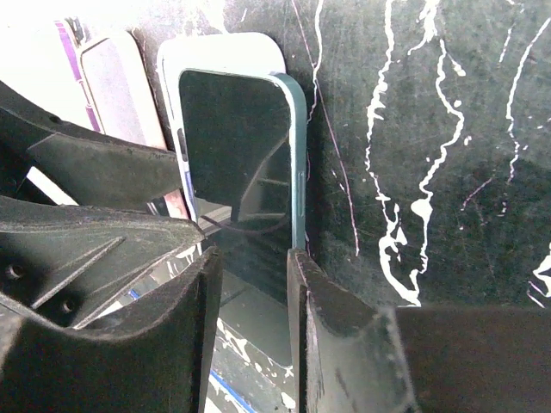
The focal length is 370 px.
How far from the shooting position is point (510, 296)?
0.380 feet

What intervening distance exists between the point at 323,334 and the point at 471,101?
8.0 centimetres

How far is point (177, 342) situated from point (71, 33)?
287mm

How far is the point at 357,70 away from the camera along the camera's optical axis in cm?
12.4

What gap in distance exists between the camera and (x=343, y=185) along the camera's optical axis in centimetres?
14.8

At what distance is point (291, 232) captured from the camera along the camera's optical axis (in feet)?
0.568

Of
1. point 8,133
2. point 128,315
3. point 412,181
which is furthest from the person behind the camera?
point 8,133

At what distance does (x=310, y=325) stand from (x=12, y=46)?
49.6cm

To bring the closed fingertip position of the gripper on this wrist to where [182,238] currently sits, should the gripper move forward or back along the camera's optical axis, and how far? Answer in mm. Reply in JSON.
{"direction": "forward", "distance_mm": 24}

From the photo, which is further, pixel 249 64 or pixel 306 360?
pixel 249 64

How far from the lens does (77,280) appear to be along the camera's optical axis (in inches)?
6.80

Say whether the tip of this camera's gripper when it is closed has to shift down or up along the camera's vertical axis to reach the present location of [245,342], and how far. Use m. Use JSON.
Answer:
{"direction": "down", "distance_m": 0.080}

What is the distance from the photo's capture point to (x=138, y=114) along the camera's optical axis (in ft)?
0.750

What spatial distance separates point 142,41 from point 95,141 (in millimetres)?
66

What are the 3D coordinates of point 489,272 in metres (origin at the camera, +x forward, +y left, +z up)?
(0.118, -0.068, -0.021)

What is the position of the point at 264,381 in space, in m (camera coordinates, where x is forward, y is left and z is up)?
(0.277, 0.008, -0.131)

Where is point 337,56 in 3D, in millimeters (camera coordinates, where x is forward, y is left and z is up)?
(127, -21, 51)

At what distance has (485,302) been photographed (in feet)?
0.403

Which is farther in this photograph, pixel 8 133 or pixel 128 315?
pixel 8 133

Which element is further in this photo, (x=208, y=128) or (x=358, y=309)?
(x=208, y=128)

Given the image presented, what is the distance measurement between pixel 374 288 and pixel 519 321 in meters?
0.127

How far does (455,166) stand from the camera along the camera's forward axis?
0.371 feet

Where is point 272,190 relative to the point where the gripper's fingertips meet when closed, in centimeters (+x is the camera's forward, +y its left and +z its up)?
(2.7, -0.8, 2.7)

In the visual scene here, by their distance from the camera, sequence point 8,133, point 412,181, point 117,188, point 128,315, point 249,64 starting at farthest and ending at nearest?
point 117,188, point 8,133, point 249,64, point 412,181, point 128,315

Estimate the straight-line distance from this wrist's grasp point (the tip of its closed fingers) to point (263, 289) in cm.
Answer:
7.5

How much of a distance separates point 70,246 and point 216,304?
0.073 meters

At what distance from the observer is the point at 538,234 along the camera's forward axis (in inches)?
4.07
